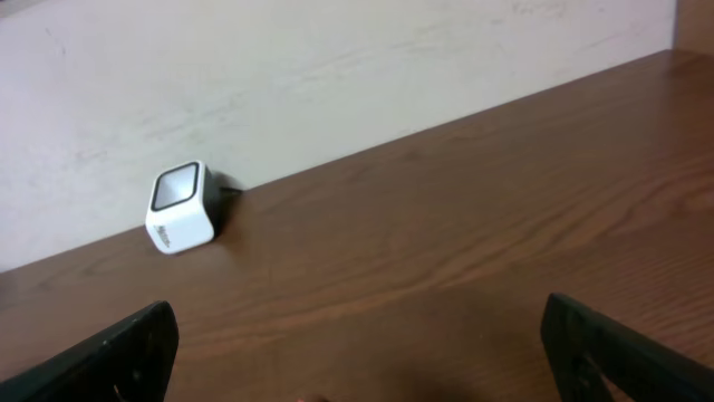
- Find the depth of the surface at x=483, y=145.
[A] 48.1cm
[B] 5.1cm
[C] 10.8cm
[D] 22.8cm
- A
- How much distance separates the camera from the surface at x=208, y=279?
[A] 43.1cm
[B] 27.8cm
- A
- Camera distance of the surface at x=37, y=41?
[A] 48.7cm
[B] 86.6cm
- A
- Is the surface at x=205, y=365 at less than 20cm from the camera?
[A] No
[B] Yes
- A
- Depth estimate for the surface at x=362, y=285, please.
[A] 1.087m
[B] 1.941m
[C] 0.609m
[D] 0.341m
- D
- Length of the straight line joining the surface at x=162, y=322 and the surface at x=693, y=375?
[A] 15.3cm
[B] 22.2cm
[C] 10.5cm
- C
